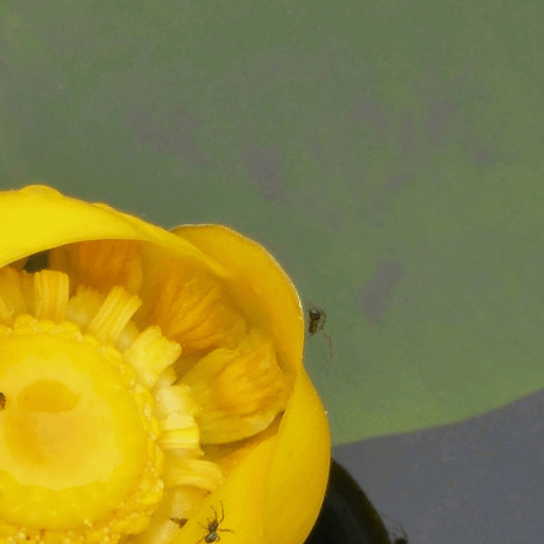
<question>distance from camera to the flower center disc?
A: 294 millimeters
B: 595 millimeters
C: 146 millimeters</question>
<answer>C</answer>
